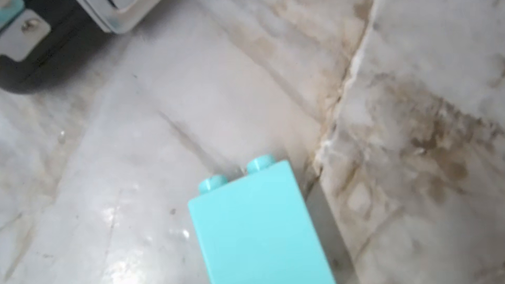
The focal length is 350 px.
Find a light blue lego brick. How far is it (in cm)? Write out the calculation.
Position in the image: (267, 265)
Opposite edges: (207, 266), (312, 225)
Span in the image = √((312 − 207)² + (266 − 225)²) = 113 px
Physical span ≈ 3.1 cm
Depth = focal length × physical span / span in the image = 350 × 3.1 / 113 = 9.6 cm
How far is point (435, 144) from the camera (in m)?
0.114
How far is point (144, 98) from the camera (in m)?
0.128
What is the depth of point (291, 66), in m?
0.125
